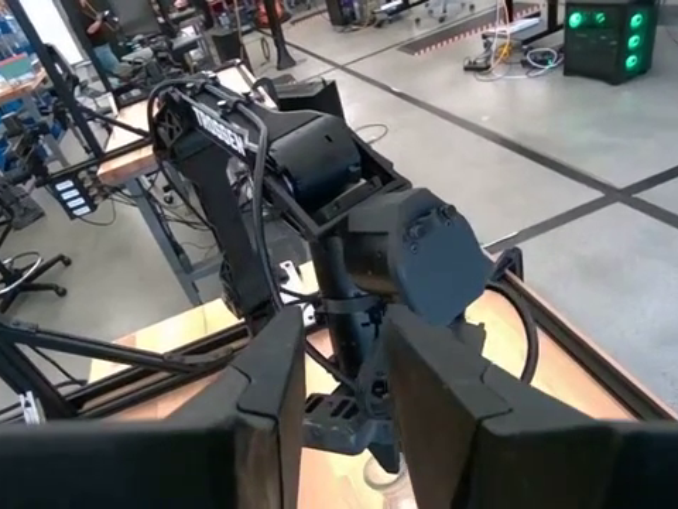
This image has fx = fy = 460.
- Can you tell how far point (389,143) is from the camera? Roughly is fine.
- 3.3 m
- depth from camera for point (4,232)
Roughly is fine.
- 3.4 m
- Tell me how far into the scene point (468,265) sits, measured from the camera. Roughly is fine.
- 0.3 m
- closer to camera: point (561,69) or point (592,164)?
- point (592,164)
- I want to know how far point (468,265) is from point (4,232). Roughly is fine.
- 4.2 m
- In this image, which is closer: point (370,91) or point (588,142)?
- point (588,142)
